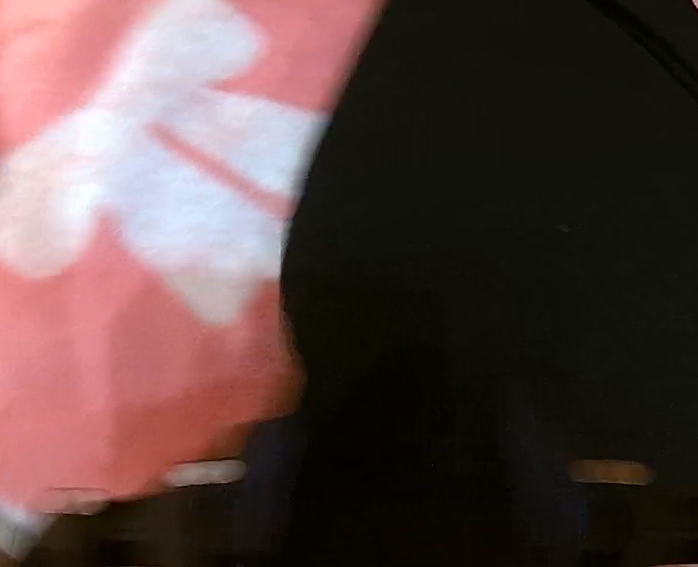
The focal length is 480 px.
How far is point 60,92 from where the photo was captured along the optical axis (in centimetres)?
12.0

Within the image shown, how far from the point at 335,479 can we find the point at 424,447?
2.7 centimetres

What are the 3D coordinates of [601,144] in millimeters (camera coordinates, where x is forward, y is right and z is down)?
(193, 117, -65)

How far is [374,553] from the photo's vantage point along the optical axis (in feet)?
0.359

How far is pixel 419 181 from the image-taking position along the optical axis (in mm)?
150

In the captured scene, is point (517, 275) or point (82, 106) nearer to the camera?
point (82, 106)

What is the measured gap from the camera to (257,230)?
13.2cm

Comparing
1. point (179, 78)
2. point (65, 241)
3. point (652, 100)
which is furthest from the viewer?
point (652, 100)

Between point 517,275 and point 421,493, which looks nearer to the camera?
point 421,493

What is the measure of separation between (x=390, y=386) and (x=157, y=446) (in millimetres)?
64

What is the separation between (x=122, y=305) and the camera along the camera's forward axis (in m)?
0.114

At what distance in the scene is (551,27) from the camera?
0.694 feet

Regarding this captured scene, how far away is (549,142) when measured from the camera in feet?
0.581

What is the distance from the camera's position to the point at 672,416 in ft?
0.534

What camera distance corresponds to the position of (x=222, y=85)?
140mm

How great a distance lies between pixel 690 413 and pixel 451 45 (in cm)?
19.7

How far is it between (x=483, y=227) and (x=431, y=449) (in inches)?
2.93

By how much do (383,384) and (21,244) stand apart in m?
0.108

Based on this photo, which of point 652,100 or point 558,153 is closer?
point 558,153

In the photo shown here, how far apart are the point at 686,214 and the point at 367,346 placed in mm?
199

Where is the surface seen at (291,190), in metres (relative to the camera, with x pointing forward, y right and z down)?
(0.138, -0.017, -0.027)

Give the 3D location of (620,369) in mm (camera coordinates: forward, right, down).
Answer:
(159, 103, 34)

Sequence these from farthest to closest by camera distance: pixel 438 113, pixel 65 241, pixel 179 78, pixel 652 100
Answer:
pixel 652 100, pixel 438 113, pixel 179 78, pixel 65 241
